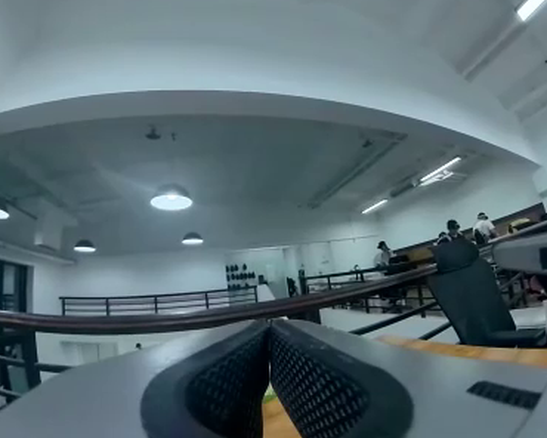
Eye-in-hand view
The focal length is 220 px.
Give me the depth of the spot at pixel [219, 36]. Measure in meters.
1.36 meters

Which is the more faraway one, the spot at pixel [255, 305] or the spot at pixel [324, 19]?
The spot at pixel [324, 19]

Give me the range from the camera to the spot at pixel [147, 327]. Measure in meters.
0.80 meters

